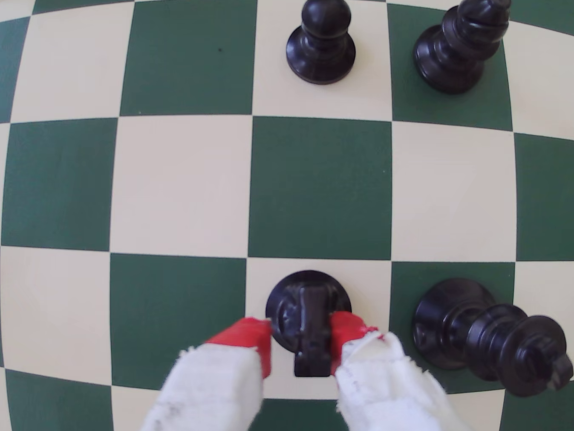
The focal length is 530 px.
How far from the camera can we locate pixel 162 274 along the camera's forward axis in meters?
0.13

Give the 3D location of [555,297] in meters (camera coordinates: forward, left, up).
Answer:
(0.131, -0.077, -0.023)

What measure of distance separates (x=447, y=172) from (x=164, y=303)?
8.1 centimetres

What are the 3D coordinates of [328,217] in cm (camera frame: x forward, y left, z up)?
(13.3, -1.0, 0.0)

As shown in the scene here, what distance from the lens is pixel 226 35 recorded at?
0.448 ft

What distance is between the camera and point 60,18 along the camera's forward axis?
137mm

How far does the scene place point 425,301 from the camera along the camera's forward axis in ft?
0.42

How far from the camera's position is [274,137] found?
13.4 centimetres

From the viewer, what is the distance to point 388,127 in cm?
13.5

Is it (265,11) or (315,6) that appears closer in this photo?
(315,6)

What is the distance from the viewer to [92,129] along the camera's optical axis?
0.442 feet

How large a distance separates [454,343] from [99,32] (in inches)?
5.04

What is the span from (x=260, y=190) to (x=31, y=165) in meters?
0.07

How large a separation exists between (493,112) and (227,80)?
0.243 ft

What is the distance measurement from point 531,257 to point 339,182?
58 mm

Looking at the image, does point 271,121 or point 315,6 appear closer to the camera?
point 315,6

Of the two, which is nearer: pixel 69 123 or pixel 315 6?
pixel 315 6

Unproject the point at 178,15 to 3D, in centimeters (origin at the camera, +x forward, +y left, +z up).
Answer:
(13.7, 3.0, 5.7)

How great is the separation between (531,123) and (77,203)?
129 mm

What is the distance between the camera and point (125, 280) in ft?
0.43

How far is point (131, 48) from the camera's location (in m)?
0.14
